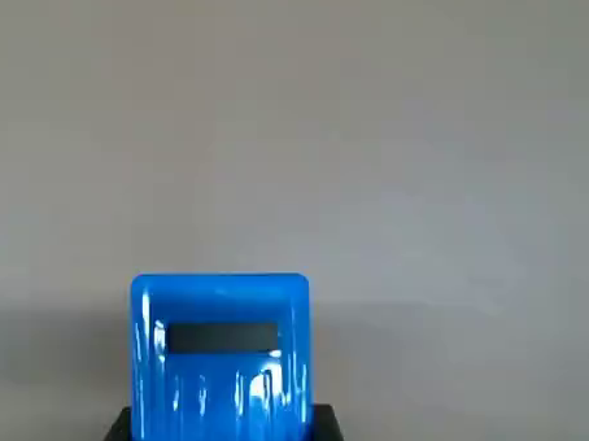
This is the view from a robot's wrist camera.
### So how far away from us is point (232, 391) in this picture?
12.5 cm

### Camera distance of point (433, 375)?
21.6 cm

### I need the actual distance from point (446, 21) to point (190, 99), not the on-screen one.
12.6 cm

### From the camera's point of view, is point (265, 332) more than 30 cm away? (yes/no)
no

### Which of point (135, 310) and point (395, 363) is at the front, depth-wise?
point (135, 310)

### For this image, determine the depth of point (446, 21).
24.6 cm

### camera to point (190, 99) distance pls
23.7 cm

### Please give distance of point (265, 332) from point (232, 391).
1.7 cm

